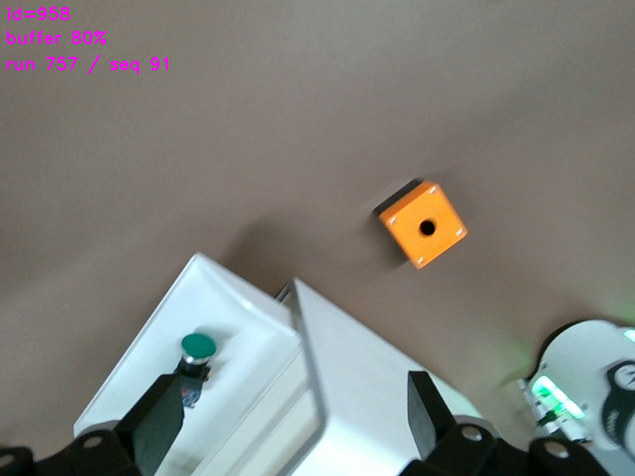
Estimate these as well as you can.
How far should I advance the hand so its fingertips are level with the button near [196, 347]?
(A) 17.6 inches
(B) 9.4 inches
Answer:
B
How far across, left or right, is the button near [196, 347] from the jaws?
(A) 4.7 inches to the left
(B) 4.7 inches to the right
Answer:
A
